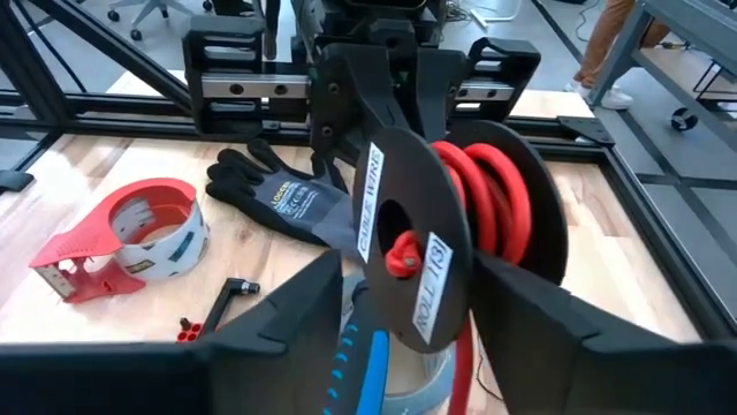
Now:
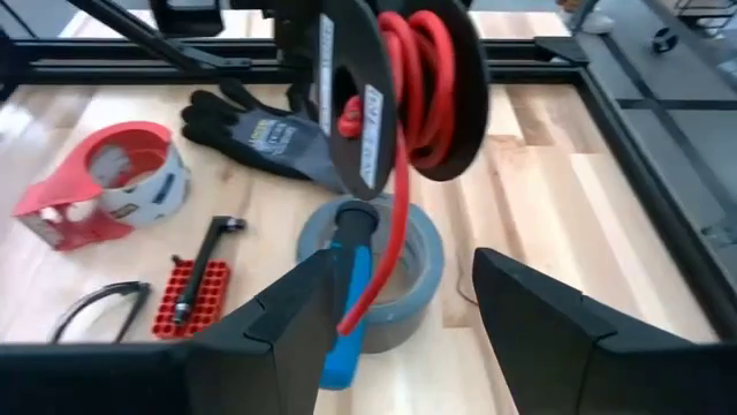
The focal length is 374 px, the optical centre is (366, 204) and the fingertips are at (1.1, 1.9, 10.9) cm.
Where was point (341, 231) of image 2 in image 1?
[358, 312]
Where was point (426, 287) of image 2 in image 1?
[444, 382]
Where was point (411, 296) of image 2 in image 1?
[427, 392]
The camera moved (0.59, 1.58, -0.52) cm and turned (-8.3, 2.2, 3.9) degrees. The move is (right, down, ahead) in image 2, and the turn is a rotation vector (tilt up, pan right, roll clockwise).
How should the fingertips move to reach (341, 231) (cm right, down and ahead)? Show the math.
In image 1: (358, 312)
Lens distortion: small
Without the rotation = (358, 312) rotated by (8.3, -2.2, -3.9) degrees = (349, 256)
Shift in y = 256 - 231 = 25 px
Pixels from centre = 256 - 204 = 52 px
Depth = (focal length * move down - pixels from centre * move ahead) / shift = (374 * 1.58 - 52 * (-0.52)) / 25 = (590.92 - (-27.04)) / 25 = 617.96 / 25 = 24.7 cm
Right of the camera = (x - centre x) * depth / focal length = (341 - 366) * 24.7 / 374 = -1.7 cm
Down from the camera = (y - centre y) * depth / focal length = (231 - 204) * 24.7 / 374 = 1.8 cm
From the fingertips = (right, down, depth) - fingertips = (-1.7, 1.8, 24.7) - (1.1, 1.9, 10.9) = (-2.8, -0.1, 13.8) cm
Between the fingers? no
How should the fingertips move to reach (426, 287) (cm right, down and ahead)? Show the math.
In image 1: (444, 382)
Lens distortion: small
Without the rotation = (444, 382) rotated by (8.3, -2.2, -3.9) degrees = (435, 314)
Shift in y = 314 - 287 = 27 px
Pixels from centre = 314 - 204 = 110 px
Depth = (focal length * move down - pixels from centre * move ahead) / shift = (374 * 1.58 - 110 * (-0.52)) / 27 = (590.92 - (-57.2)) / 27 = 648.12 / 27 = 24.0 cm
Right of the camera = (x - centre x) * depth / focal length = (426 - 366) * 24.0 / 374 = 3.9 cm
Down from the camera = (y - centre y) * depth / focal length = (287 - 204) * 24.0 / 374 = 5.3 cm
From the fingertips = (right, down, depth) - fingertips = (3.9, 5.3, 24.0) - (1.1, 1.9, 10.9) = (2.8, 3.4, 13.1) cm
Between the fingers? no
